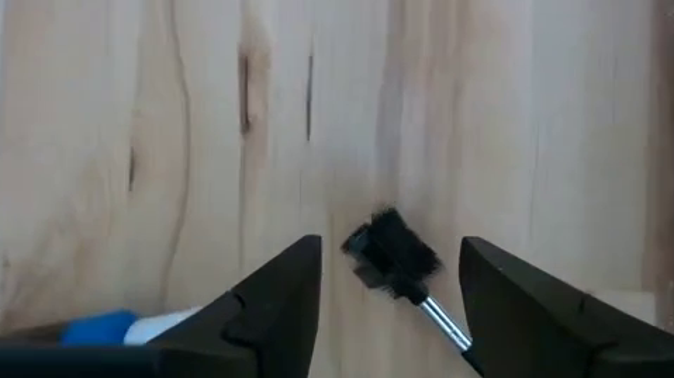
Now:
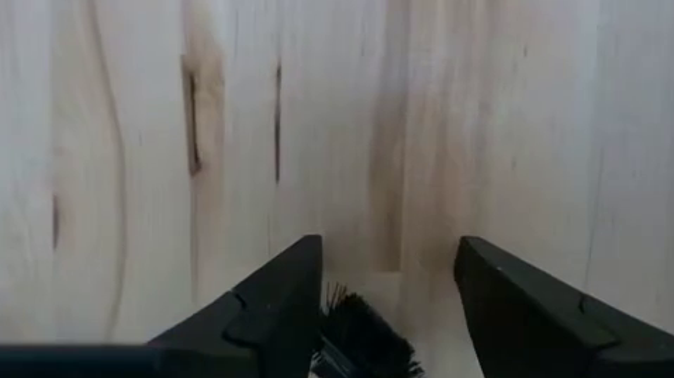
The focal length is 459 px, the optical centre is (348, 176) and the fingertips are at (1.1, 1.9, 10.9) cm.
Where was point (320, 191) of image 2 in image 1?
[339, 148]
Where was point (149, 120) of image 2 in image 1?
[211, 93]
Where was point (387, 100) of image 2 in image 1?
[389, 82]
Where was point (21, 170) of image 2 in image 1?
[106, 128]
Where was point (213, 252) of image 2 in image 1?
[257, 192]
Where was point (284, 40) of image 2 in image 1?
[316, 38]
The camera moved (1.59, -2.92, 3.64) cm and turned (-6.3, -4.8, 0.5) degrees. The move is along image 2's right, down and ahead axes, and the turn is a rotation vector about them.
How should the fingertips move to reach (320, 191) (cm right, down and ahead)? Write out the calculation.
Match in image 1: (339, 148)
Lens distortion: small
Corrected for the turn = (339, 148) rotated by (6.3, 4.8, -0.5) degrees = (377, 97)
Shift in y = 97 − 191 = -94 px
Pixels from centre = 97 − 176 = -79 px
Depth = (focal length × move down − pixels from centre × move ahead) / shift = (459 × (-2.92) − (-79) × 3.64) / (-94) = (-1340.28 − (-287.56)) / (-94) = -1052.72 / (-94) = 11.2 cm
Right of the camera = (x − centre x) × depth / focal length = (320 − 348) × 11.2 / 459 = -0.7 cm
Down from the camera = (y − centre y) × depth / focal length = (191 − 176) × 11.2 / 459 = 0.4 cm
From the fingertips = (right, down, depth) − fingertips = (-0.7, 0.4, 11.2) − (1.1, 1.9, 10.9) = (-1.8, -1.5, 0.3) cm
Between the fingers? maybe
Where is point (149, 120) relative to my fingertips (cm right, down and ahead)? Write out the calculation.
Match in image 1: (211, 93)
Lens distortion: small
Corrected for the turn = (211, 93) rotated by (6.3, 4.8, -0.5) degrees = (248, 43)
Shift in x = 248 − 149 = 99 px
Pixels from centre = 248 − 348 = -100 px
Depth = (focal length × move right − pixels from centre × move ahead) / shift = (459 × 1.59 − (-100) × 3.64) / 99 = (729.81 − (-364)) / 99 = 1093.81 / 99 = 11.0 cm
Right of the camera = (x − centre x) × depth / focal length = (149 − 348) × 11.0 / 459 = -4.8 cm
Down from the camera = (y − centre y) × depth / focal length = (120 − 176) × 11.0 / 459 = -1.3 cm
From the fingertips = (right, down, depth) − fingertips = (-4.8, -1.3, 11.0) − (1.1, 1.9, 10.9) = (-5.9, -3.2, 0.1) cm
Between the fingers? no
